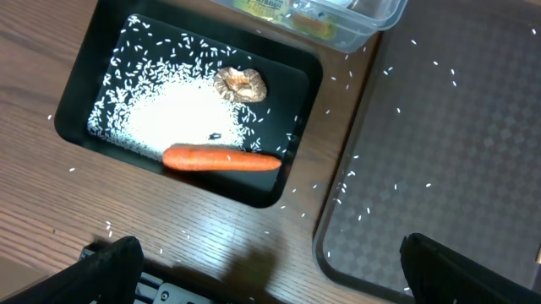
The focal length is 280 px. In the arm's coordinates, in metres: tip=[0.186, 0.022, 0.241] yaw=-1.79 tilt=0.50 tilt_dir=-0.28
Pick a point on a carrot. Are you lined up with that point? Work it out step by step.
Carrot: pixel (187, 159)
Where the gripper would land: (265, 187)
Error right in the picture ≈ -0.092 m
Error up in the picture ≈ 0.035 m
Picture right, in the arm's axes = (cos(yaw), sin(yaw)) = (cos(-1.79), sin(-1.79)) = (-0.217, -0.976)
Picture up, in the arm's axes = (-sin(yaw), cos(yaw)) = (0.976, -0.217)
Move = error right × picture right + error up × picture up = -0.092 × (-0.217, -0.976) + 0.035 × (0.976, -0.217) = (0.054, 0.082) m
New position = tip + move = (0.186, 0.022) + (0.054, 0.082) = (0.240, 0.104) m
Distance to move = √(0.054² + 0.082²) = 0.098 m
Lined up (within 0.02 m)? 0.098 ≥ 0.02, so no
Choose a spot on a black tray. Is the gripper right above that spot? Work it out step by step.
Black tray: pixel (288, 67)
Where the gripper would land: (265, 187)
Error right in the picture ≈ 0.027 m
Error up in the picture ≈ 0.153 m
Picture right, in the arm's axes = (cos(yaw), sin(yaw)) = (cos(-1.79), sin(-1.79)) = (-0.217, -0.976)
Picture up, in the arm's axes = (-sin(yaw), cos(yaw)) = (0.976, -0.217)
Move = error right × picture right + error up × picture up = 0.027 × (-0.217, -0.976) + 0.153 × (0.976, -0.217) = (0.143, -0.060) m
New position = tip + move = (0.186, 0.022) + (0.143, -0.060) = (0.329, -0.038) m
Distance to move = √(0.143² + (-0.060)²) = 0.155 m
Lined up (within 0.02 m)? 0.155 ≥ 0.02, so no
